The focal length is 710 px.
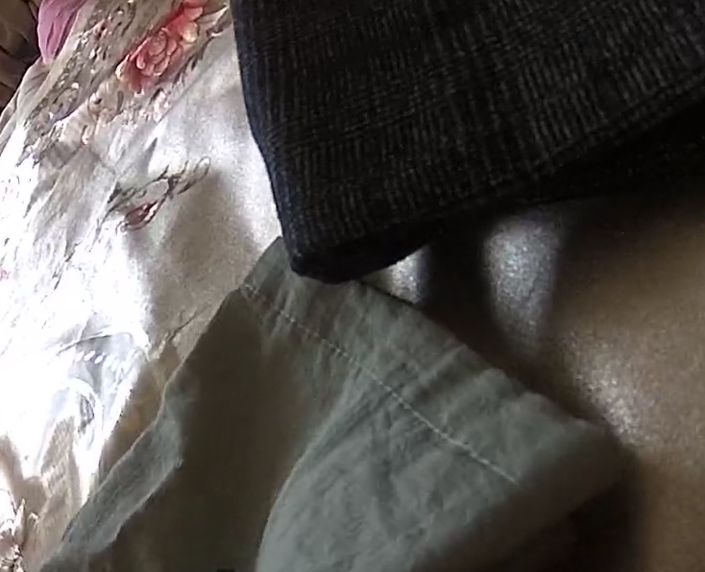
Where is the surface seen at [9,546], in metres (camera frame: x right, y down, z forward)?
(-0.144, 0.107, 0.263)

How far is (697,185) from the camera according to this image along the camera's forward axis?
13.3 cm

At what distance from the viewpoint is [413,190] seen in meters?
0.147

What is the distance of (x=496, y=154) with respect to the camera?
141 mm

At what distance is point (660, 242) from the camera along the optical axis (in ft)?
0.442

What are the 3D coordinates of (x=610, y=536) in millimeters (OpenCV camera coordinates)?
(43, 38, 106)

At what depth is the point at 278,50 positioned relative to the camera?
0.627 ft

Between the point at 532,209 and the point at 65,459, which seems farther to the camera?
the point at 65,459

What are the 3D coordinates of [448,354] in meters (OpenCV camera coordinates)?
(0.017, 0.012, 0.130)

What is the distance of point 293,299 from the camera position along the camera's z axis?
0.167 meters

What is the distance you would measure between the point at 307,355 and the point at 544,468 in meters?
0.069

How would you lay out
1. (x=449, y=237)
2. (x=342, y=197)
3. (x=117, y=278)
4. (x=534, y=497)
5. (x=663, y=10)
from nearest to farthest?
(x=534, y=497), (x=663, y=10), (x=342, y=197), (x=449, y=237), (x=117, y=278)

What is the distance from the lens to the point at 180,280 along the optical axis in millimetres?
274

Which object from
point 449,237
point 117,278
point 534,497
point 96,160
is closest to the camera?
point 534,497

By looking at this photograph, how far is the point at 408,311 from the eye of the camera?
6.04 inches

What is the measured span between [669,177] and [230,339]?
0.350 feet

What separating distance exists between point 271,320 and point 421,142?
54 millimetres

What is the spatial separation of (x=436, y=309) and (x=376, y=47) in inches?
2.64

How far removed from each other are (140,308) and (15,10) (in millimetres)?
1930

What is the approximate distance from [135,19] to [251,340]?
48.6 centimetres

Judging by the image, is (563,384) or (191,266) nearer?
(563,384)

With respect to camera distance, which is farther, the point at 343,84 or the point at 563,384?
the point at 343,84

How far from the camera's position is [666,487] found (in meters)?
0.107
